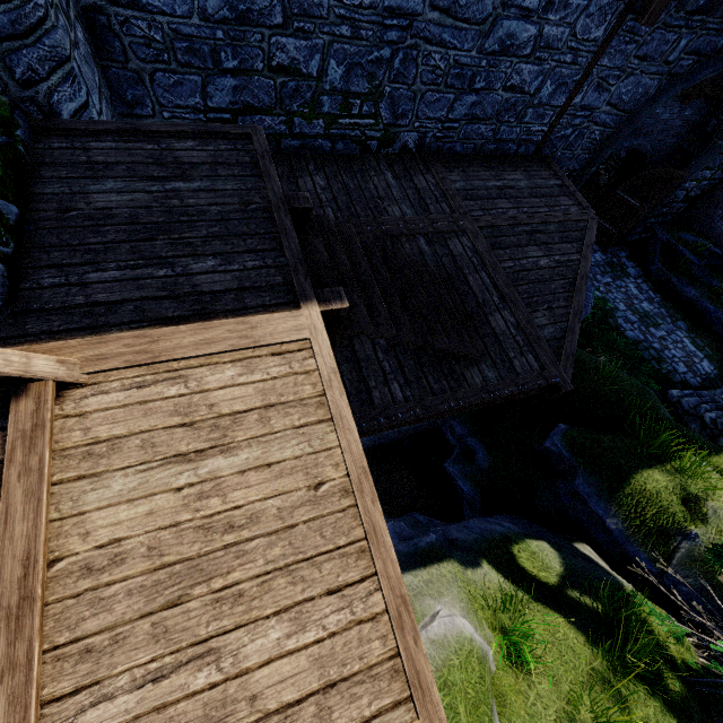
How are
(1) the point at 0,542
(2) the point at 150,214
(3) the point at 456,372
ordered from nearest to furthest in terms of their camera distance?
(1) the point at 0,542 → (2) the point at 150,214 → (3) the point at 456,372

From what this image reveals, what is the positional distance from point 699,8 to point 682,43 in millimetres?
655

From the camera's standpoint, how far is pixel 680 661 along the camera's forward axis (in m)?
4.37

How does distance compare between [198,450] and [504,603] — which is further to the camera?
[504,603]

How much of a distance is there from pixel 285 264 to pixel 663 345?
14.2 metres

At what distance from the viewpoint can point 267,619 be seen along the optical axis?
2234mm

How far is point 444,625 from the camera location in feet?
12.8

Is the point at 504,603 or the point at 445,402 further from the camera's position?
the point at 445,402

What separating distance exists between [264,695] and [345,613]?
59cm

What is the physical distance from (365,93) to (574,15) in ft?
14.1

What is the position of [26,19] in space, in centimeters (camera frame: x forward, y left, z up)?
(354, 328, 335)

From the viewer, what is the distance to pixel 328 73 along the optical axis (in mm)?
6605

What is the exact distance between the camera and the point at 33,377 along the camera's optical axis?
244cm

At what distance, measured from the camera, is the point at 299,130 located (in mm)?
7340

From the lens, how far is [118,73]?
5.72 metres

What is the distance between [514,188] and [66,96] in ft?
28.2

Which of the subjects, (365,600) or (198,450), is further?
(198,450)

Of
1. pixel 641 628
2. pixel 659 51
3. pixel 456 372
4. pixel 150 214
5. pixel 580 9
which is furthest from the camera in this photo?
pixel 659 51

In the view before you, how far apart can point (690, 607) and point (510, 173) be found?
9.32m

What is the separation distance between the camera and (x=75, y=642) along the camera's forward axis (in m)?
2.02

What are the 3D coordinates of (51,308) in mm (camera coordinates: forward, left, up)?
(2906, 2493, 422)

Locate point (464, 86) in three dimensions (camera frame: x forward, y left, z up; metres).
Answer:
(7.57, -2.16, 5.76)

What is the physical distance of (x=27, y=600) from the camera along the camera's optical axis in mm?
1961
